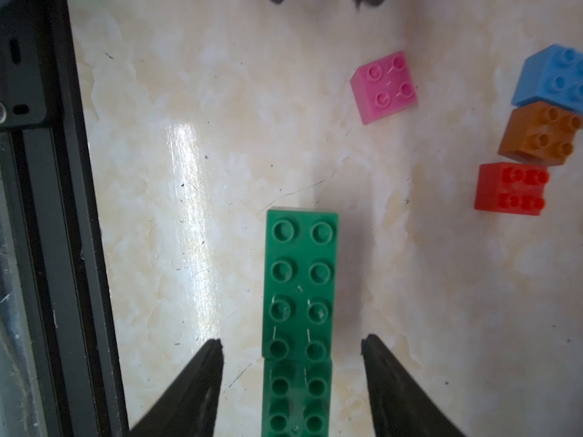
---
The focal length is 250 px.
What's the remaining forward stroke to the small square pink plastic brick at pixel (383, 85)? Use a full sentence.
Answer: For the fingertips to be even with the small square pink plastic brick at pixel (383, 85), the arm must advance 11.4 cm.
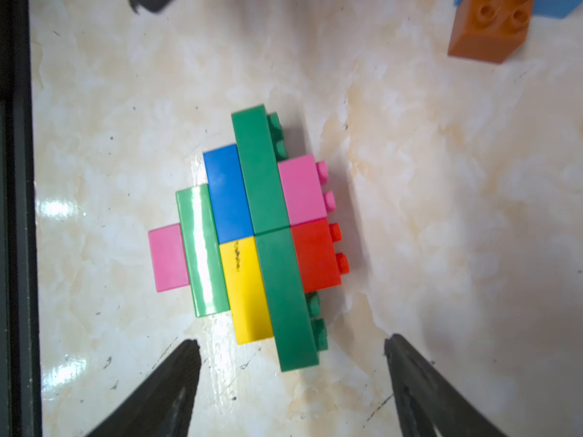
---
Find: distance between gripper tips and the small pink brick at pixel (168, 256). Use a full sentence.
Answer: The Euclidean distance from the gripper fingertips to the small pink brick at pixel (168, 256) is 8.3 cm.
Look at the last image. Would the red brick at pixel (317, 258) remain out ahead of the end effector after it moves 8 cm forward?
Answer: No.
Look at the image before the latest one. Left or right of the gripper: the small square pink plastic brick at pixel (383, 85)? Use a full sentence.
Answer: With the gripper as reference, the small square pink plastic brick at pixel (383, 85) sits to the right.
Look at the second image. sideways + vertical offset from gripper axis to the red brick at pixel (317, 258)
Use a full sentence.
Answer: The alignment correction needed for the red brick at pixel (317, 258) in the gripper frame is 1.1 cm right and 1.3 cm up.
